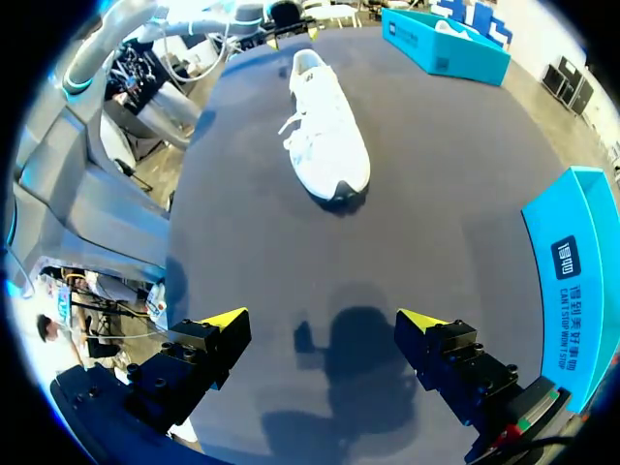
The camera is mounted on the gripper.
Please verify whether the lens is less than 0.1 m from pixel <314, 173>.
No
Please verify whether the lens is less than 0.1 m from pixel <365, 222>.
No
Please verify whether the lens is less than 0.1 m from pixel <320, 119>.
No
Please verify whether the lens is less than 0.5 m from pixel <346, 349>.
Yes
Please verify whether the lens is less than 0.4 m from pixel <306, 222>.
Yes
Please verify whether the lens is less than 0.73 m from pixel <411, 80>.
Yes
